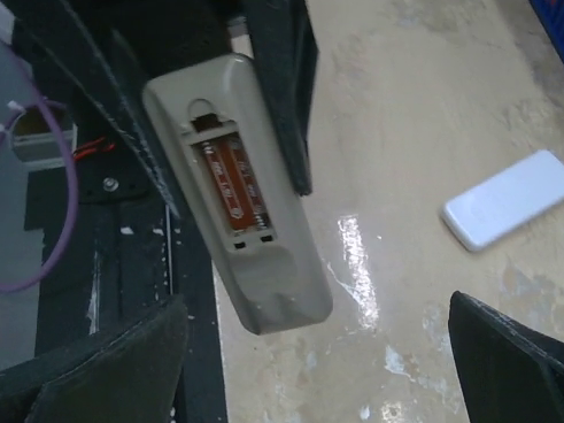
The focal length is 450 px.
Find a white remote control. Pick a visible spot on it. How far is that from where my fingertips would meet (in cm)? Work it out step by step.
Where the fingertips would meet: pixel (317, 302), depth ≈ 14.9 cm
White remote control: pixel (504, 201), depth ≈ 41.8 cm
Ahead = object depth - fingertip depth = 41.8 - 14.9 = 26.9 cm
Right of the fingertips ≈ 17.1 cm
Down from the fingertips ≈ -6.1 cm
Total distance = sqrt(ahead^2 + right^2 + down^2) = sqrt(26.9^2 + 17.1^2 + (-6.1)^2) = 32.5 cm
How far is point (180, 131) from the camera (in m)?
0.178
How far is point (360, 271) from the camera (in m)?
0.405
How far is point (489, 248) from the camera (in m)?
0.415
